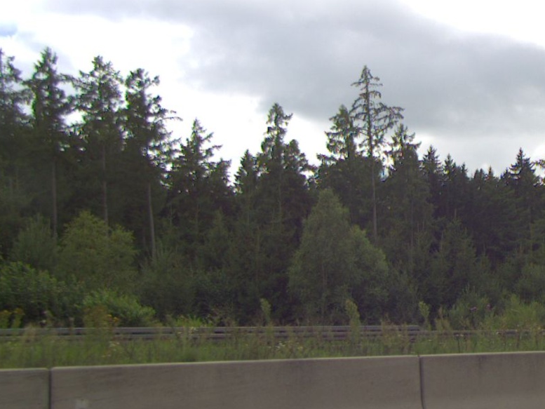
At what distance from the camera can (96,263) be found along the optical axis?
4014 cm

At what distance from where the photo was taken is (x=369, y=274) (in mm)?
43676

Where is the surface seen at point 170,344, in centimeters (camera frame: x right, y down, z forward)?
(-94, 126, 663)

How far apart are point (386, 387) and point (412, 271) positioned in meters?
43.2

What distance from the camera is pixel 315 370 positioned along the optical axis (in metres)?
6.64

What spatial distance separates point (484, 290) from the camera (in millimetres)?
49691

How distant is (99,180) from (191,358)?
7194 centimetres

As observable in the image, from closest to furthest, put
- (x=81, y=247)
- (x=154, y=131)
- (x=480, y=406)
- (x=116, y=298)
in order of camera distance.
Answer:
(x=480, y=406) → (x=116, y=298) → (x=81, y=247) → (x=154, y=131)

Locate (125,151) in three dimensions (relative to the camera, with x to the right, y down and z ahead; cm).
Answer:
(-1519, -515, 7946)

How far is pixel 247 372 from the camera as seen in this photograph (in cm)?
639

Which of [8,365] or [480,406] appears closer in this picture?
[8,365]

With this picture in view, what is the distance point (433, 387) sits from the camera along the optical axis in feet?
23.0

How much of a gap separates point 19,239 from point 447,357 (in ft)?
111

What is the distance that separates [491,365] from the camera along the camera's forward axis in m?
7.35

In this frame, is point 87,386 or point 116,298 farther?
point 116,298

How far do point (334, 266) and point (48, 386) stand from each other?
36273mm

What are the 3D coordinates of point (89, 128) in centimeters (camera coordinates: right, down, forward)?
(-1780, -698, 7543)

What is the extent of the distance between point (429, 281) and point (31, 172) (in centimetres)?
4942

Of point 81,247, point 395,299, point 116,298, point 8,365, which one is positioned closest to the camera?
point 8,365

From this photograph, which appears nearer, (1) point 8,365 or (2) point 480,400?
(1) point 8,365

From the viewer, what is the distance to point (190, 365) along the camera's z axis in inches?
244

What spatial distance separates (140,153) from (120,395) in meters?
73.2

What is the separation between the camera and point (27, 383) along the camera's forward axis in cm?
580
